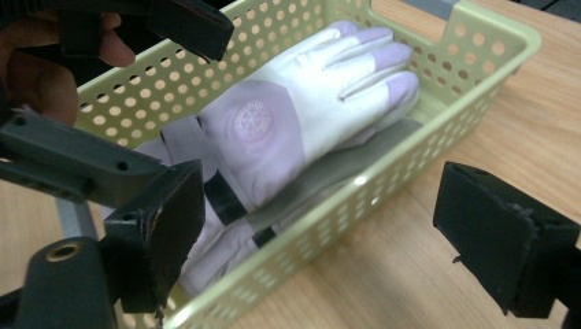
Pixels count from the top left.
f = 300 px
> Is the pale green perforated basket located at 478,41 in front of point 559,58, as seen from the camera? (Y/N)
Y.
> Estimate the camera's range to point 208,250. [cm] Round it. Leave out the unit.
20
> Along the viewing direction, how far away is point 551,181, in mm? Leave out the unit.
214
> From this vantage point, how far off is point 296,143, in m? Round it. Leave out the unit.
0.19
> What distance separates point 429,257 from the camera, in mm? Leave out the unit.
201
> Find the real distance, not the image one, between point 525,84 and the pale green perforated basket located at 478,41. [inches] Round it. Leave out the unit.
4
